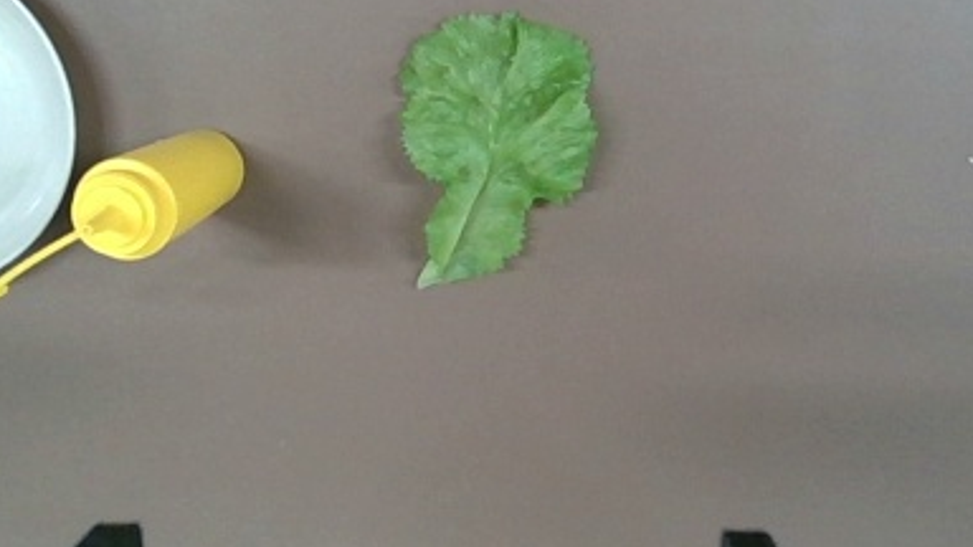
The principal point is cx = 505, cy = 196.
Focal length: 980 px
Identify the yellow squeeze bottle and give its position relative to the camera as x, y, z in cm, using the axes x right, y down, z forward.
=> (-15.9, -0.1, 43.7)
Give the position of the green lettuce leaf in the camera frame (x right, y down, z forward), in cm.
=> (-0.6, -6.3, 55.9)
